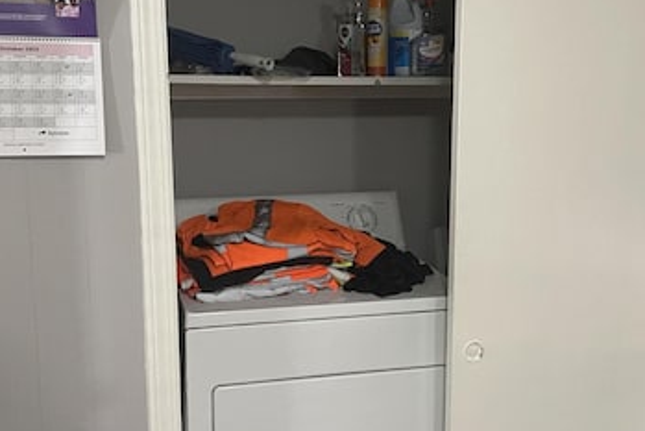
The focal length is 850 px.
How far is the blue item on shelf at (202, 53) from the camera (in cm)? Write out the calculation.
Opposite edges: (167, 49), (234, 51)
Real size ≈ 17.3 cm
Size in pixels = √((234 − 167)² + (51 − 49)²) = 67 px
Depth = focal length × real size ÷ size in pixels = 850 × 17.3 ÷ 67 = 219.5 cm
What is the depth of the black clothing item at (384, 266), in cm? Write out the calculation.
Opposite edges: (348, 271), (433, 271)
Real size ≈ 21.0 cm
Size in pixels = 433 − 348 = 85 px
Depth = focal length × real size ÷ size in pixels = 850 × 21.0 ÷ 85 = 210.0 cm
